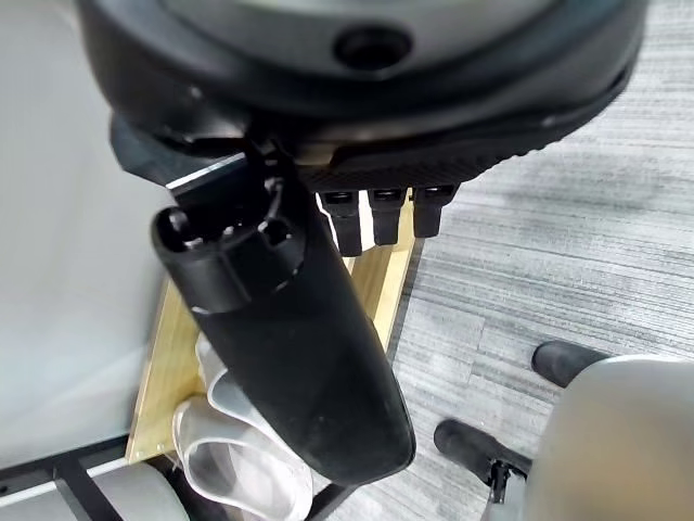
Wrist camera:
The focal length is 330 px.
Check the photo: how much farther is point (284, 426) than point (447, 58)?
4.2 cm

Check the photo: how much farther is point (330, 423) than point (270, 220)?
2.5 cm

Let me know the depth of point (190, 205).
6.6 cm

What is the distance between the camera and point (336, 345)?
8.3 cm

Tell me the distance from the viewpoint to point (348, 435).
9.3 cm

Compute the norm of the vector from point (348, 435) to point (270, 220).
6.6 cm

